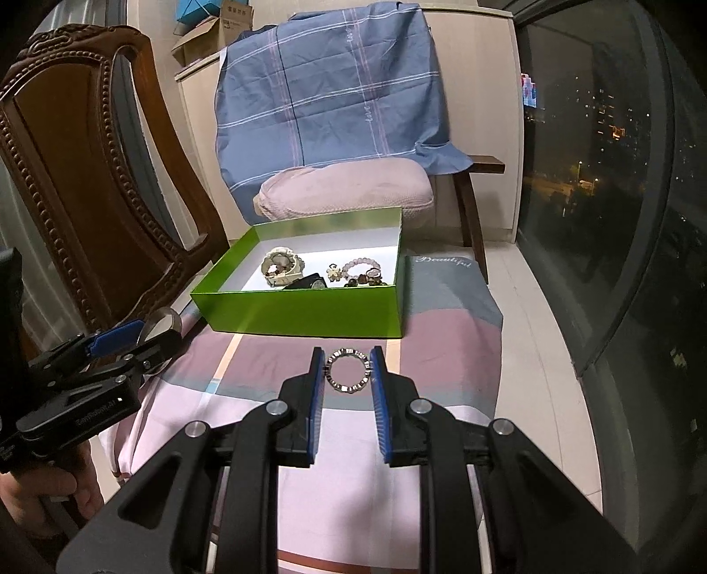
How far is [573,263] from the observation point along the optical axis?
0.68 meters

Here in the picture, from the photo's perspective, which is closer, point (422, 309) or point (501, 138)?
point (422, 309)

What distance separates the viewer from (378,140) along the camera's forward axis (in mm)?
941

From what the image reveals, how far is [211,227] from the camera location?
0.43 meters

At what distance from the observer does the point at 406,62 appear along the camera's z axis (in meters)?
0.74

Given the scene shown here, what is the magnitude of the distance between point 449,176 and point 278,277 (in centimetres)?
92.9

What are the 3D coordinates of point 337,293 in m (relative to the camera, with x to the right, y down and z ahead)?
(-0.012, 0.006, 0.268)

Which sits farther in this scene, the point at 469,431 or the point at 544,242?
the point at 544,242

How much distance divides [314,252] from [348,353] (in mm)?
367

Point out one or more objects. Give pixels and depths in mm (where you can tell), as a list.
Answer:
- dark window (618, 177)
- white watch (283, 267): 449 mm
- small beaded ring bracelet (336, 355)
- blue plaid cloth (332, 88): 844 mm
- green box (309, 316): 298 mm

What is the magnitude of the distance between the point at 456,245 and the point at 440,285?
941mm

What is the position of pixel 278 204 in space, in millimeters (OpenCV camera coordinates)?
(-146, -171, 530)

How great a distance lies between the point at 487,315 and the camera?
0.31m

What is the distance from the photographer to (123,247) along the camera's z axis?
27.2 cm

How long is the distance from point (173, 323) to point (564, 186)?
3.569ft

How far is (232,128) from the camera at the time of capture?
92.8 cm

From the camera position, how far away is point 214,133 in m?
1.06

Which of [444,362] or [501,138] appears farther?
[501,138]
